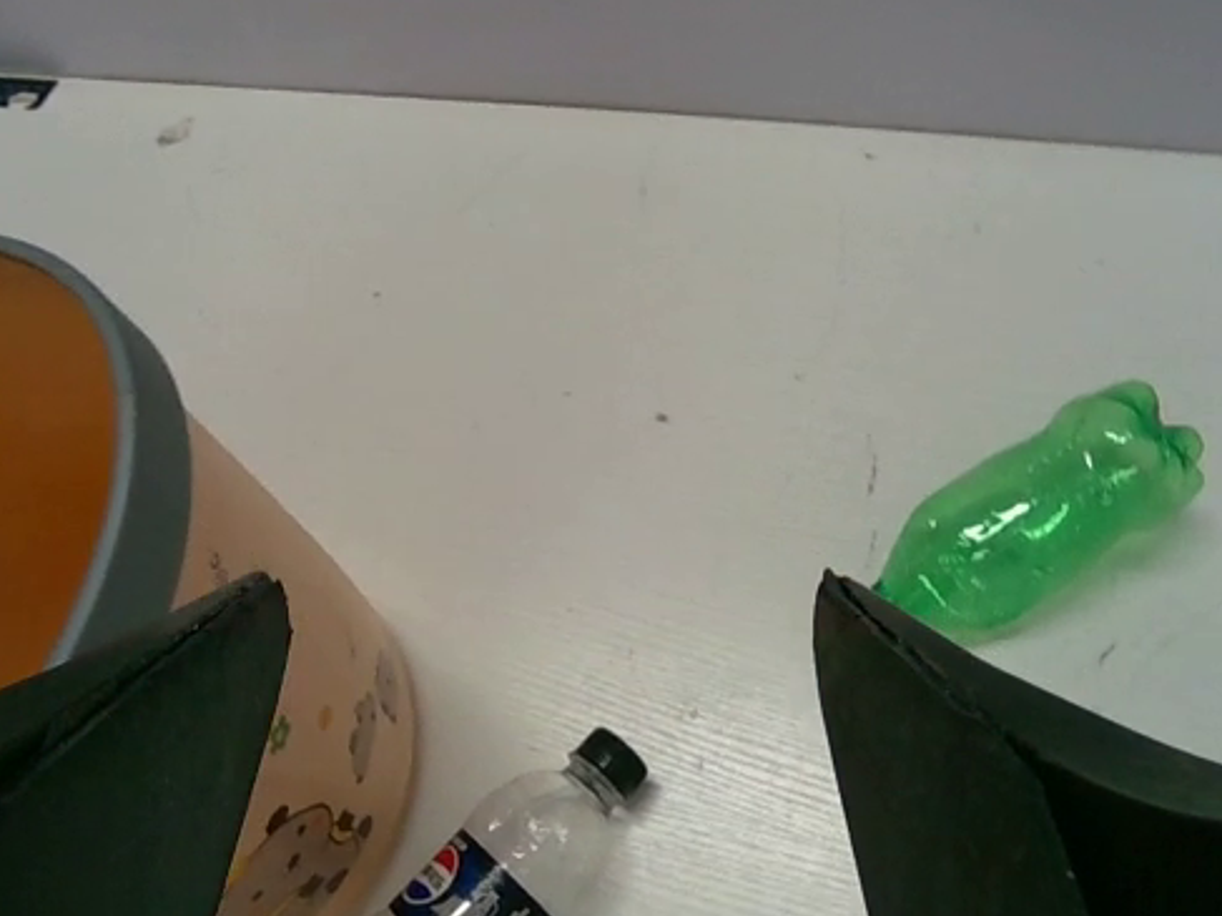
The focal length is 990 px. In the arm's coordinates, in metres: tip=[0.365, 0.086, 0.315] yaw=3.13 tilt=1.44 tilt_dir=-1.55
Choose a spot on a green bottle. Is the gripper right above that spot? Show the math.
Green bottle: at (1017, 525)
Going straight down, the gripper lands at: (743, 902)
Gap right in the image ≈ 0.127 m
Gap up in the image ≈ 0.133 m
Image right, in the arm's axes = (cos(yaw), sin(yaw)) = (cos(3.13), sin(3.13)) = (-1.000, 0.012)
Image up, in the arm's axes = (-sin(yaw), cos(yaw)) = (-0.012, -1.000)
Move = gap right * image right + gap up * image up = 0.127 * (-1.000, 0.012) + 0.133 * (-0.012, -1.000) = (-0.129, -0.131) m
Target = tip + move = (0.365, 0.086) + (-0.129, -0.131) = (0.236, -0.045) m
Length of the move = sqrt((-0.129)^2 + (-0.131)^2) = 0.184 m
Lined up (within 0.02 m)? 0.184 >= 0.02, so no
